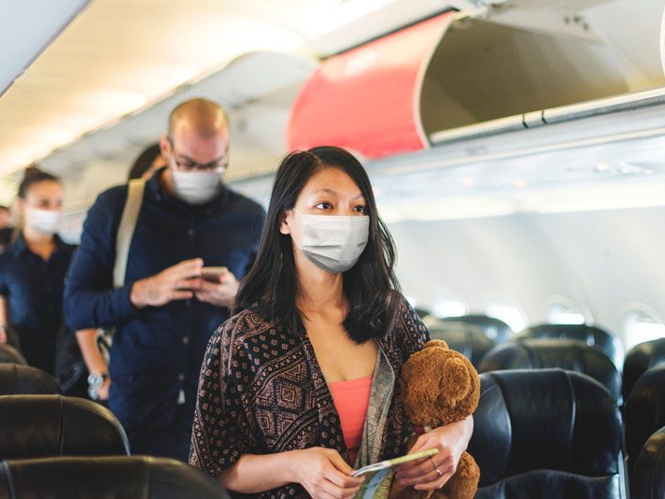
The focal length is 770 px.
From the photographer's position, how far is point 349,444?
6.20 feet

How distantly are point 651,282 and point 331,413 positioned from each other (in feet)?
17.3

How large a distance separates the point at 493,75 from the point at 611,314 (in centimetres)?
323

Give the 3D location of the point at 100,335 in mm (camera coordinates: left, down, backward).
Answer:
(978, 360, -3255)

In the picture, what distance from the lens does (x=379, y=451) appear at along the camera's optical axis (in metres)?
1.87

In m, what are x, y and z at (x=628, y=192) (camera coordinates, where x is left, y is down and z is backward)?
(-2.28, -0.44, -5.97)

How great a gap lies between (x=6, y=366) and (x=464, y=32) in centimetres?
301

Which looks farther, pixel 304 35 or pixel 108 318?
pixel 304 35

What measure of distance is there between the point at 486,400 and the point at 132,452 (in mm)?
1339

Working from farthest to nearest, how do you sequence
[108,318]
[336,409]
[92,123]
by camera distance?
[92,123] → [108,318] → [336,409]

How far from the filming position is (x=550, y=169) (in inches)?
181

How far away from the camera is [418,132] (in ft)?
13.8

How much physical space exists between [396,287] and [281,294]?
361 mm

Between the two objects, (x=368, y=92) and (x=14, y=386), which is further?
(x=368, y=92)

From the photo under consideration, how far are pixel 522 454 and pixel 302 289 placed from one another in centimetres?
108

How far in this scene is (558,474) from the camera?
8.79ft

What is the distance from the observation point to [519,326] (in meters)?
8.50

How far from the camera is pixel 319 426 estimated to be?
1836mm

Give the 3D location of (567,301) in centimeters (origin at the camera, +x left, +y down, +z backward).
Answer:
(-232, 51, -763)

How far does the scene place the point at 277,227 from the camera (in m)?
2.04

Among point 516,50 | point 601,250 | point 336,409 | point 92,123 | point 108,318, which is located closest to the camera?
point 336,409

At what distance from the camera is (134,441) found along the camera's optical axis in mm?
2926

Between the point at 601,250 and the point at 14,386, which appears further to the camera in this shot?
the point at 601,250
